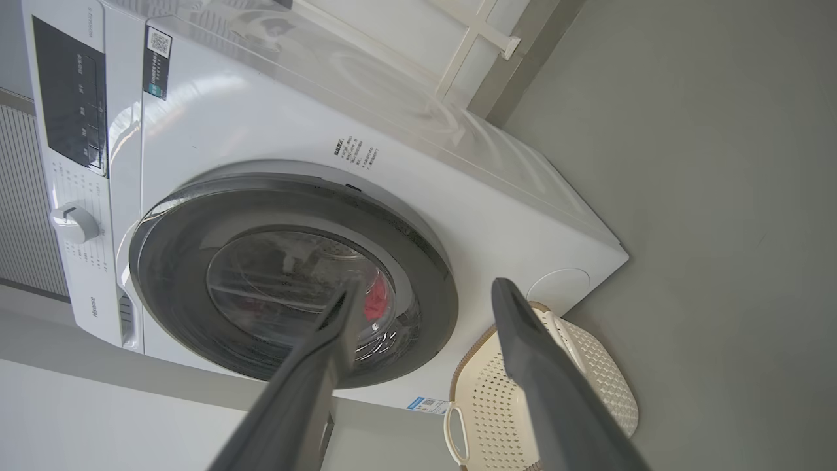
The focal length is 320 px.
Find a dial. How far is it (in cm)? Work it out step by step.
Pixel: (75, 222)
Edges: (65, 205), (84, 242)
Size in the image = sqrt((84 - 65)^2 + (242 - 205)^2) = 42 px
True size ≈ 5.3 cm
Distance = focal length * true size / size in the image = 320 * 5.3 / 42 = 40.4 cm
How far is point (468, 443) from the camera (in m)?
0.583
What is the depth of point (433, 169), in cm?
41.1
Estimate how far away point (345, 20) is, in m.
1.145
